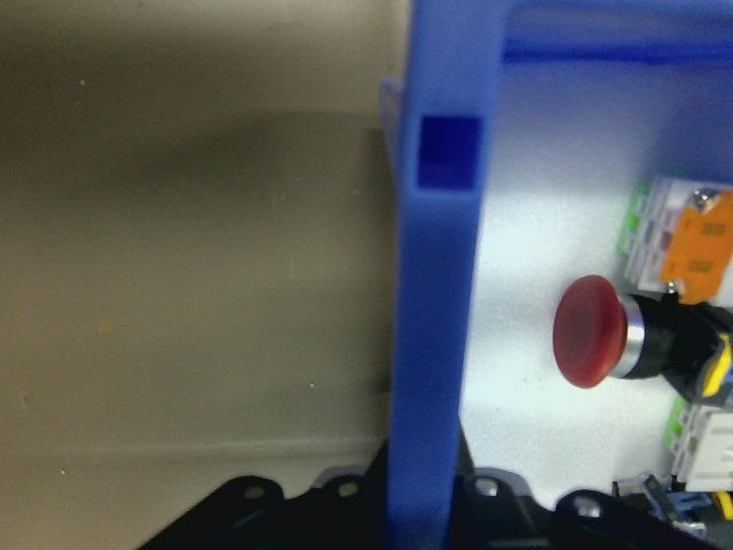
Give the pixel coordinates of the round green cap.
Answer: No round green cap in this image.
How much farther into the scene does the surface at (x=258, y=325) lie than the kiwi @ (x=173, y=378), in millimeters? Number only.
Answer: No kiwi in view.
